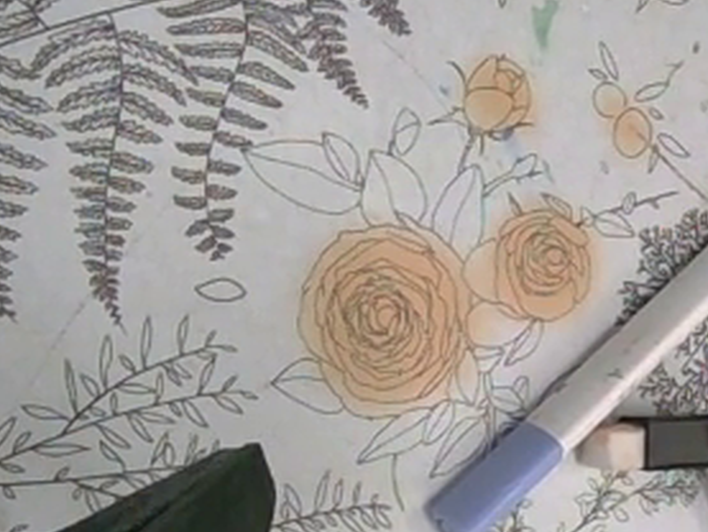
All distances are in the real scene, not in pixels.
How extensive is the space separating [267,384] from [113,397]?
1.14 inches

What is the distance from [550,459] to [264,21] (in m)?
0.109

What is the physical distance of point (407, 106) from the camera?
24.4 centimetres

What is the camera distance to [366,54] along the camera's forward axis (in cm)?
24.1

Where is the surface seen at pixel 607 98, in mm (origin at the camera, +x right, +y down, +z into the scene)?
(61, -41, 265)

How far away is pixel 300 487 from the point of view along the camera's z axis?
22.8 centimetres

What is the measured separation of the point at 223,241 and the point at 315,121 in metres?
0.032

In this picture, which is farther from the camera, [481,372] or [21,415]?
[481,372]

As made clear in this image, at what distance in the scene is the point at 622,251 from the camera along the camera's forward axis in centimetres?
26.4

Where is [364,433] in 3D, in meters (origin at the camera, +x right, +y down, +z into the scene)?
(0.003, 0.035, 0.235)

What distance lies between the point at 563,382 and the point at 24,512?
0.382 ft

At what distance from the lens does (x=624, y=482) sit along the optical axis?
0.852ft

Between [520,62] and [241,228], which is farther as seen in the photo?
[520,62]

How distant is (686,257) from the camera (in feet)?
0.893

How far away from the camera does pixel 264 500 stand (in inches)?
6.05

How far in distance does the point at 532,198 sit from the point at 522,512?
0.238 feet

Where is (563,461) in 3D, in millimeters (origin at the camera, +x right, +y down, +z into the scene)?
(49, 46, 253)

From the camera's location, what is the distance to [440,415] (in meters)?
0.241

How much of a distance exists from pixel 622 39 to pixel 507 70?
35 mm

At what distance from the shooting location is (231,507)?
0.140m
